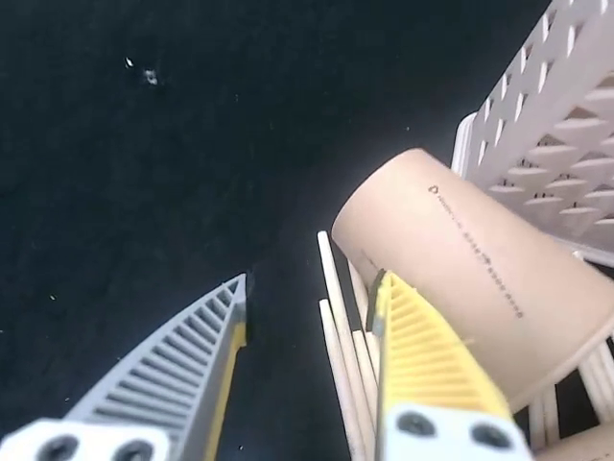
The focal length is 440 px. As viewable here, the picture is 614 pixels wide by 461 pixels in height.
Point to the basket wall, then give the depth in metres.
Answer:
[556, 125], 0.147 metres

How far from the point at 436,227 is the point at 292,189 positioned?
8.3 centimetres

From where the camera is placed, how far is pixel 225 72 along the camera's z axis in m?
0.243

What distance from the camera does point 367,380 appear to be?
176 millimetres

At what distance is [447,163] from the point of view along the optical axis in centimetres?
22.6

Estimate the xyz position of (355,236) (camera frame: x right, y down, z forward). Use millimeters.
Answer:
(23, 5, 170)

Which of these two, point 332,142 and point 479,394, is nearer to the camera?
point 479,394

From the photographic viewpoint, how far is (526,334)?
0.131 metres

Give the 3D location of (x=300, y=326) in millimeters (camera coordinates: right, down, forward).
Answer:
(2, 43, 185)

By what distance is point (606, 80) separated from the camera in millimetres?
127

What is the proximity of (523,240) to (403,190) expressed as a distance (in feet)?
0.140

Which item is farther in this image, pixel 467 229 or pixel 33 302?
pixel 33 302

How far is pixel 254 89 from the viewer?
9.41 inches

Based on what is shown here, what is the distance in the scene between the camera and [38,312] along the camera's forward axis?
0.182 meters

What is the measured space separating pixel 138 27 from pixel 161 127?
7.3cm

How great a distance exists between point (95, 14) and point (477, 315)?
10.14 inches

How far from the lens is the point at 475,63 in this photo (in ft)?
0.843

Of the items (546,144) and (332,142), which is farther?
(332,142)
